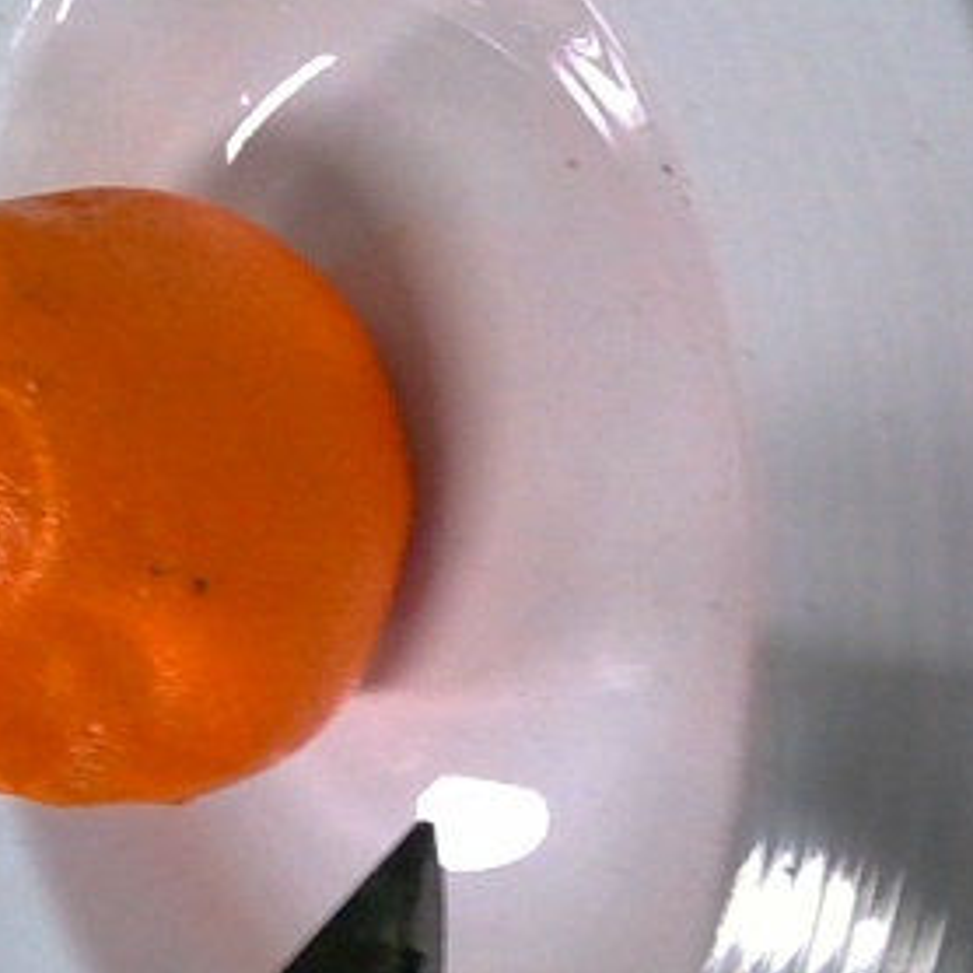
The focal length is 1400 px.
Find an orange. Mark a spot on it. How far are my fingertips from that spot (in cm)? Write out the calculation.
Where the fingertips would meet: at (712, 858), depth ≈ 10.0 cm
Orange: at (106, 477), depth ≈ 14.2 cm
Ahead = object depth - fingertip depth = 14.2 - 10.0 = 4.2 cm
Right of the fingertips ≈ -5.8 cm
Down from the fingertips ≈ -2.9 cm
Straight-line distance = √(ahead² + right² + down²) = √(4.2² + (-5.8)² + (-2.9)²) = 7.7 cm
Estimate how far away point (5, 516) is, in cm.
14.1
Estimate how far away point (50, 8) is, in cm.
18.7
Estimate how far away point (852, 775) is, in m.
0.103
